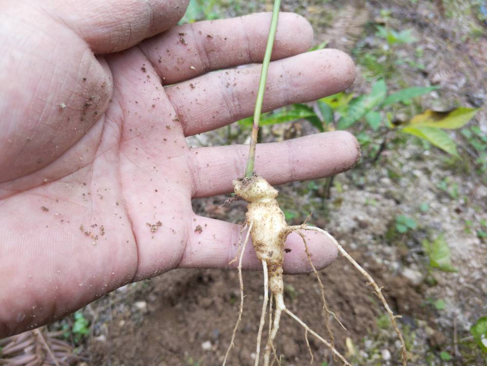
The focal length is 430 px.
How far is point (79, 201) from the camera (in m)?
0.331
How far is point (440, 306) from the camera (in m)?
0.403
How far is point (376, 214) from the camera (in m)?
0.469
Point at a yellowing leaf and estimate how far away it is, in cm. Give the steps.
Location: (444, 118)
Edge pixels: (409, 122), (478, 111)
Span in the image = sqrt((478 - 409)**2 + (122 - 111)**2) = 70 px
Physical span ~ 7.0 cm
Depth = focal length * physical span / span in the image = 430 * 7.0 / 70 = 43.0 cm
